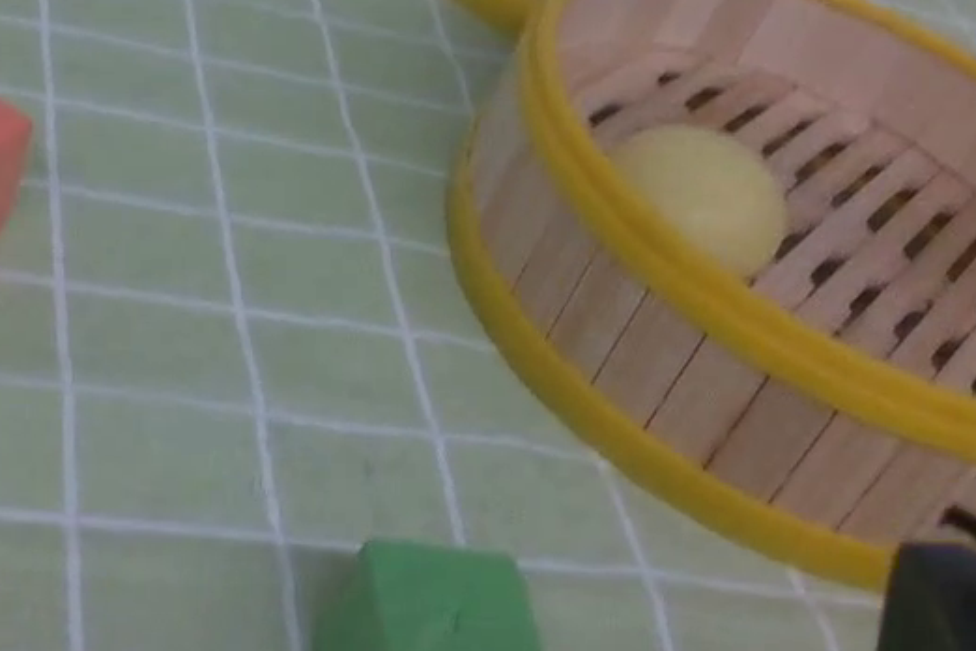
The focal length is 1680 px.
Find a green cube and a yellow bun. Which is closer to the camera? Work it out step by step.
Green cube: pixel (427, 633), depth ≈ 33.7 cm
Yellow bun: pixel (709, 184), depth ≈ 45.7 cm
Depths: 33.7 < 45.7
Closer to the camera: green cube
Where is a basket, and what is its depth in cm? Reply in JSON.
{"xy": [892, 386], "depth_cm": 41.1}
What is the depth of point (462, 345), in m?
0.470
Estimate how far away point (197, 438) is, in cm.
40.5
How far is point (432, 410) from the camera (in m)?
0.444
